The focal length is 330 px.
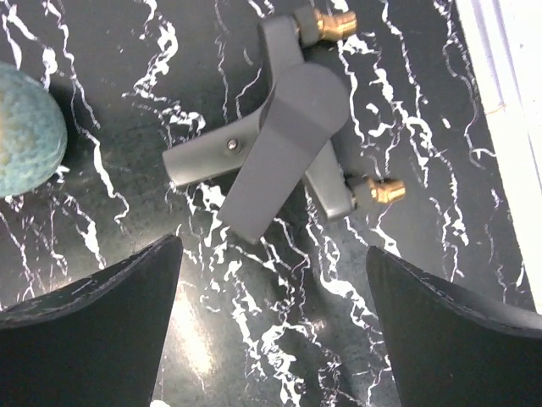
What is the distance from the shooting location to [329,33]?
0.27m

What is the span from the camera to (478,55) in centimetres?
29.2

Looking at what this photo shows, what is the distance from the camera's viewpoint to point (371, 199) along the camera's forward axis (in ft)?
0.93

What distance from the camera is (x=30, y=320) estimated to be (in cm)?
7.6

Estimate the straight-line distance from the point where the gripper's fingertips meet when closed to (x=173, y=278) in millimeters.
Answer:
44

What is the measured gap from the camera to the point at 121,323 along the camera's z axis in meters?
0.10

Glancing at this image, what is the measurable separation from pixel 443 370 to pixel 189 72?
28.9cm

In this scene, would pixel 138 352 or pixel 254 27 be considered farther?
pixel 254 27

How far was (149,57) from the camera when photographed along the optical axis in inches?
11.41

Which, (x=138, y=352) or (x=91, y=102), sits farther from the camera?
(x=91, y=102)

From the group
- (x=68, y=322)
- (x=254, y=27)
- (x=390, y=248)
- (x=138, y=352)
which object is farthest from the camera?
(x=390, y=248)

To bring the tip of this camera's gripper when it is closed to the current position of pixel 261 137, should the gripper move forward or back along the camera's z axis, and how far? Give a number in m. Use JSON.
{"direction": "forward", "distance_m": 0.030}

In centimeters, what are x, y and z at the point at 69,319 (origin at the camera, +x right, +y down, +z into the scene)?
(-4.7, 2.6, 7.5)

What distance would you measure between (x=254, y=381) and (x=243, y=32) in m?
0.33

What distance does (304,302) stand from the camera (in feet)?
1.06

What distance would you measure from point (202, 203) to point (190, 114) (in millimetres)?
80

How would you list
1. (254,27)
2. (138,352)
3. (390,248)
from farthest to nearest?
(390,248) → (254,27) → (138,352)

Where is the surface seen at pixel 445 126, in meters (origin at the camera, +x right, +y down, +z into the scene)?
(0.157, -0.073, 0.301)

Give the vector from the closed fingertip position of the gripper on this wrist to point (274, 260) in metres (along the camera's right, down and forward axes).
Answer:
(0.002, 0.032, 0.168)

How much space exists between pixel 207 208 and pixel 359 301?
0.17 meters

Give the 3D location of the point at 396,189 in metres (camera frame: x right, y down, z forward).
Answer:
(0.107, -0.015, 0.289)

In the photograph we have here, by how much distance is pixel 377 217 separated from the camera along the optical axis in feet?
1.02

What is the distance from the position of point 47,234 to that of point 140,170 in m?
0.11

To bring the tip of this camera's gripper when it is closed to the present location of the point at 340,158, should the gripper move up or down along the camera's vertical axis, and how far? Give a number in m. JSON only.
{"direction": "up", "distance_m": 0.064}

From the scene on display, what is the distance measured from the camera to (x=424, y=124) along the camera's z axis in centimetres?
30.1

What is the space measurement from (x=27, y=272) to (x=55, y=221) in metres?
0.06
